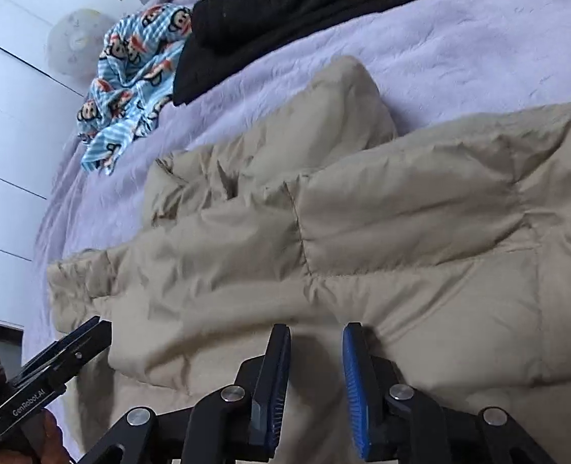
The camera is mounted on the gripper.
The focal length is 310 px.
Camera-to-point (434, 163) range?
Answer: 4.3 in
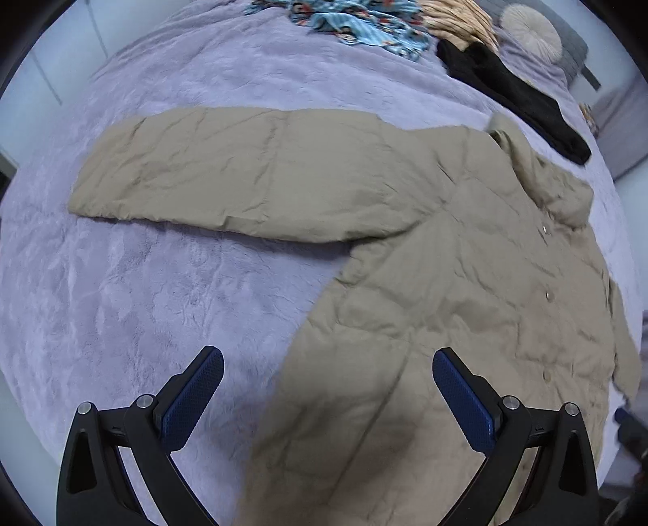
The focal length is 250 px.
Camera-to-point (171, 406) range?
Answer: 2.5 in
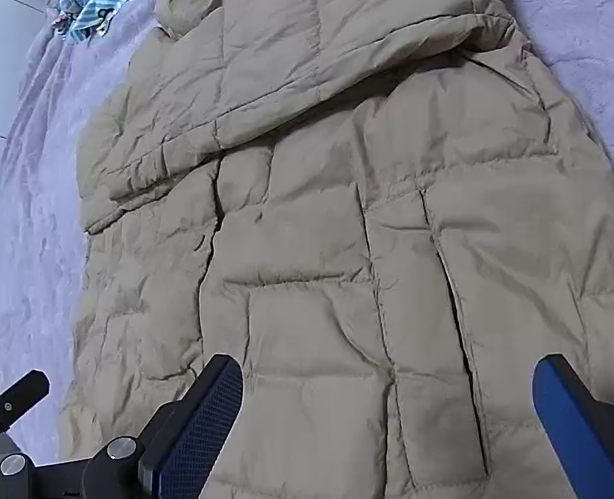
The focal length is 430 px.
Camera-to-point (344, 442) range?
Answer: 7.3 in
